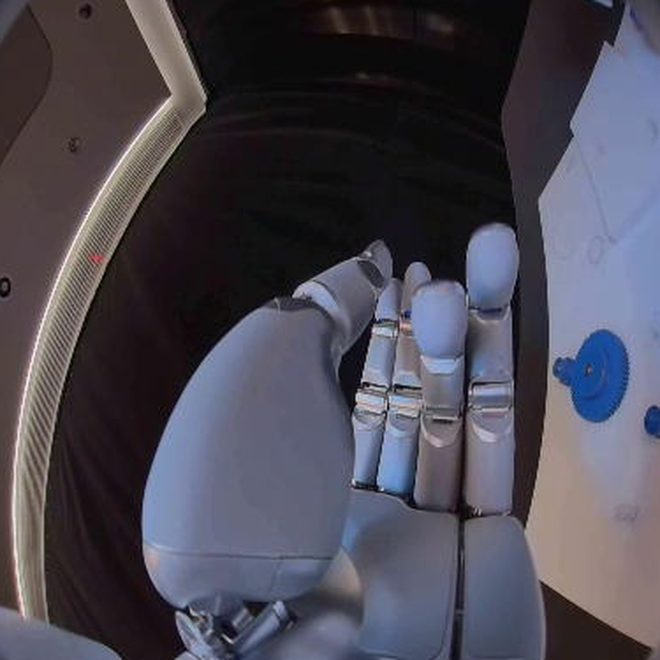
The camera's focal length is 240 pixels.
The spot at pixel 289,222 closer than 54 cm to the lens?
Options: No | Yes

No

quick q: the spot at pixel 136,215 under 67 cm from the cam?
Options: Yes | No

No

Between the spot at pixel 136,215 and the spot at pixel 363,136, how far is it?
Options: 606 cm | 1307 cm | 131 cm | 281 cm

131 cm

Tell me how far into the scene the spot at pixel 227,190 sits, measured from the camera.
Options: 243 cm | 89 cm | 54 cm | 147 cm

89 cm

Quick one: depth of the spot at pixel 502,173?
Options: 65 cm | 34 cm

65 cm

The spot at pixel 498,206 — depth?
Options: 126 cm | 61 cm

61 cm

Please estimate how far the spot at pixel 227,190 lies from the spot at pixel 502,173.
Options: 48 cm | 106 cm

106 cm

